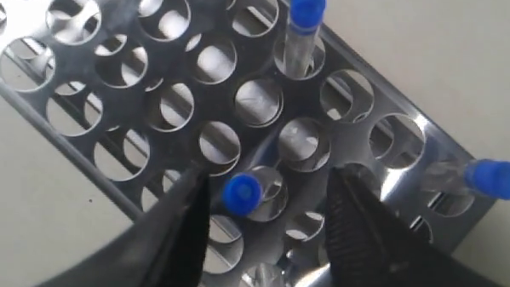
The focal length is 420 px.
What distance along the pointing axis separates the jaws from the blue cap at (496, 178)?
9 mm
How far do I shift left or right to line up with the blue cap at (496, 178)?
right: 70 mm
